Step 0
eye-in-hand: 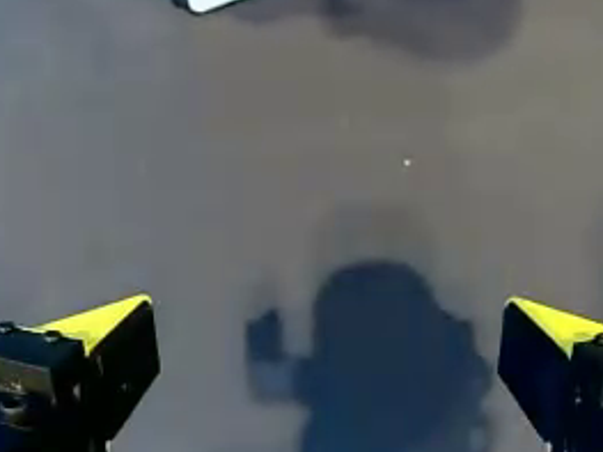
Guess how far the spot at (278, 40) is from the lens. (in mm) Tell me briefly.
Maybe 283 mm.
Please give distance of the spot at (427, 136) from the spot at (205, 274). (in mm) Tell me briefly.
Best guess: 153 mm.
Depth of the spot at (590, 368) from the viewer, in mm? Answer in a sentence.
I'd say 73 mm.
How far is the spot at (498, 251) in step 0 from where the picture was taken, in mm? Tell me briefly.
Around 259 mm.
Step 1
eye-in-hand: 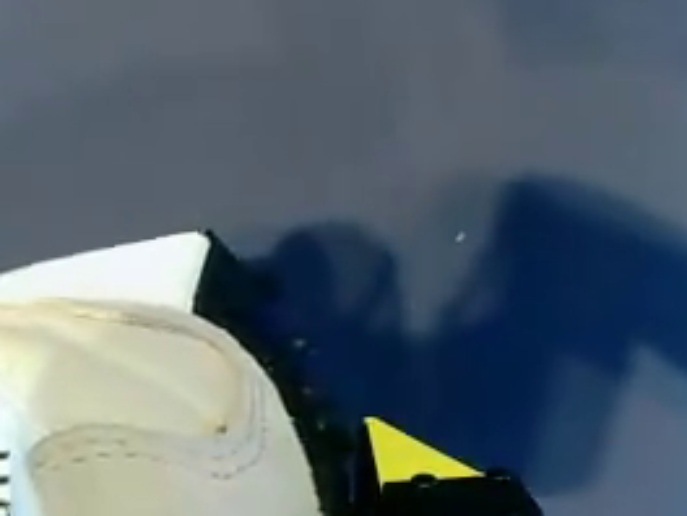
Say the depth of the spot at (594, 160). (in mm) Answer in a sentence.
The spot at (594, 160) sits about 310 mm away.
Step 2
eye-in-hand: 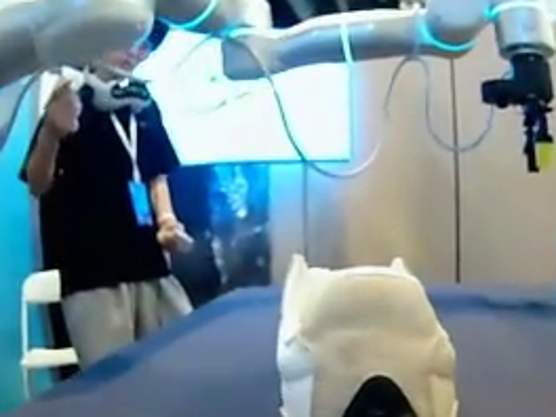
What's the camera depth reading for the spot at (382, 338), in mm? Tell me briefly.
Somewhere near 149 mm.
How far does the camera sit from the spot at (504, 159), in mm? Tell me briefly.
Around 1766 mm.
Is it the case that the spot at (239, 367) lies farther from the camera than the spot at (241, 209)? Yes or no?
No.
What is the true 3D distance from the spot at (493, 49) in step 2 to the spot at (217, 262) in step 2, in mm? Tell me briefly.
1755 mm or so.
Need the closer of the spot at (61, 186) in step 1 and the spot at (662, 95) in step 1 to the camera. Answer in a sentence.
That would be the spot at (61, 186) in step 1.
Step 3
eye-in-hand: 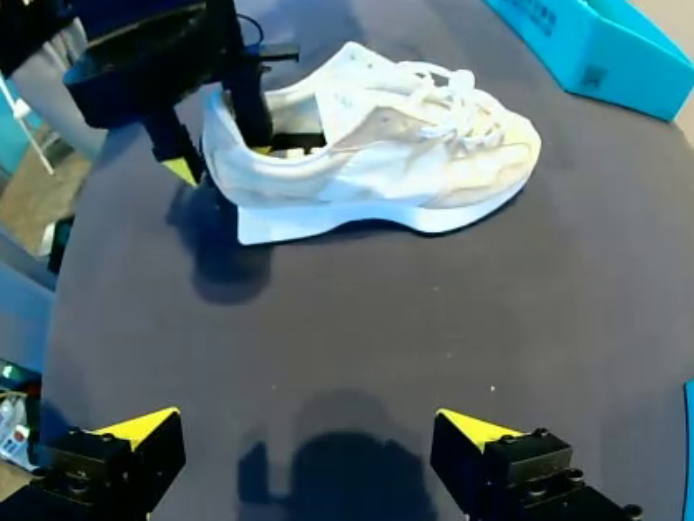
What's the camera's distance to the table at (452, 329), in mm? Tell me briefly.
251 mm or so.
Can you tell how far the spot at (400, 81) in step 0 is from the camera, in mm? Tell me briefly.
Around 271 mm.
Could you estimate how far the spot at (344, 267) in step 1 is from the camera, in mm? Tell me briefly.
Roughly 286 mm.
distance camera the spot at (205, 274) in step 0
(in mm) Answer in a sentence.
I'd estimate 283 mm.
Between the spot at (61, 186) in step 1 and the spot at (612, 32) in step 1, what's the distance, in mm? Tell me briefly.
Around 359 mm, point to point.
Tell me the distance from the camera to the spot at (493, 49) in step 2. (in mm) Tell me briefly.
Close to 1811 mm.
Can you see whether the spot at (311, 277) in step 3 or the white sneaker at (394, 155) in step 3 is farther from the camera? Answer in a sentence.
It would be the spot at (311, 277) in step 3.
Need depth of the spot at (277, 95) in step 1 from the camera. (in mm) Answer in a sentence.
That's 285 mm.
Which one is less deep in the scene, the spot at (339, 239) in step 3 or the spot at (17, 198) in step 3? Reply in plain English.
The spot at (339, 239) in step 3, by the look of it.
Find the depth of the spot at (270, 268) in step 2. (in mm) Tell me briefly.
2265 mm.
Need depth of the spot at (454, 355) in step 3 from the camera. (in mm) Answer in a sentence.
Its depth is about 242 mm.
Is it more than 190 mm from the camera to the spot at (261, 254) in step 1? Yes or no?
Yes.
